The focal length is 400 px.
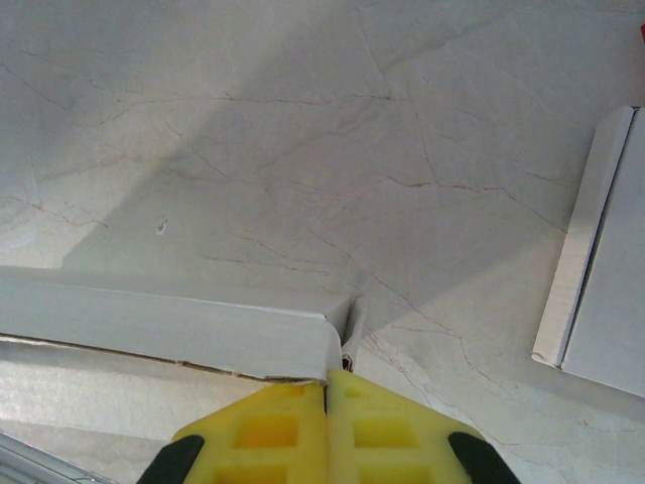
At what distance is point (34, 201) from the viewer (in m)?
0.262

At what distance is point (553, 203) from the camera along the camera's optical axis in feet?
0.711

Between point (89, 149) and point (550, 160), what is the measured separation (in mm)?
282

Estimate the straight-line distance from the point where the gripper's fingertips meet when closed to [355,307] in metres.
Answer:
0.136

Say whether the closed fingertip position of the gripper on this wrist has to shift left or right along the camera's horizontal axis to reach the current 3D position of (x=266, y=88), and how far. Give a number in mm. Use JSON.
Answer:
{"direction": "left", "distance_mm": 33}

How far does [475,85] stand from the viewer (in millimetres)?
224

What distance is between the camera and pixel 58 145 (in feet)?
0.856

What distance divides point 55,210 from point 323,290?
18.5 cm

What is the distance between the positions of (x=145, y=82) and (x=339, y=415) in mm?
255

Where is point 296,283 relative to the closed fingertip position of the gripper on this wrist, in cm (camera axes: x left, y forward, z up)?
(1.4, 14.3, 1.1)

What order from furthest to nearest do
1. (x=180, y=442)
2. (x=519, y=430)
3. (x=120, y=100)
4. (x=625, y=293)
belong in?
1. (x=120, y=100)
2. (x=519, y=430)
3. (x=625, y=293)
4. (x=180, y=442)

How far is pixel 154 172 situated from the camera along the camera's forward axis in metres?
0.251

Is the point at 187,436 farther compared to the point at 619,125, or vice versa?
the point at 619,125

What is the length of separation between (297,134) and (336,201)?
47 millimetres

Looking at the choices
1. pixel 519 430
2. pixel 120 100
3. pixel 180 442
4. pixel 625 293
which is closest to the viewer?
pixel 180 442

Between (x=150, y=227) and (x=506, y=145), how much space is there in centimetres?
21.8

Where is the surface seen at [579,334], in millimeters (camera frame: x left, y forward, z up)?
(-123, 184, -43)

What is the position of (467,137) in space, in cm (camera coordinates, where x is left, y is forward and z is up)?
(-8.5, 22.4, 6.0)

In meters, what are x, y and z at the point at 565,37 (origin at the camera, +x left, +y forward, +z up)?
(-0.138, 0.218, 0.114)

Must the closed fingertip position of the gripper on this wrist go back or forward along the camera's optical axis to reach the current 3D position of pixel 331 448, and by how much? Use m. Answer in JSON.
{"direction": "back", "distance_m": 0.032}

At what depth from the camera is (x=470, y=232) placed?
0.223 metres

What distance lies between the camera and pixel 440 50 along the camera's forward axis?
0.745 feet

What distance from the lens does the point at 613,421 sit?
0.210 meters

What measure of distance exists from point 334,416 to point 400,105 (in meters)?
0.200

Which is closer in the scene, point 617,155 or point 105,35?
point 617,155

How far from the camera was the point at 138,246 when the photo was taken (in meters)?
0.251
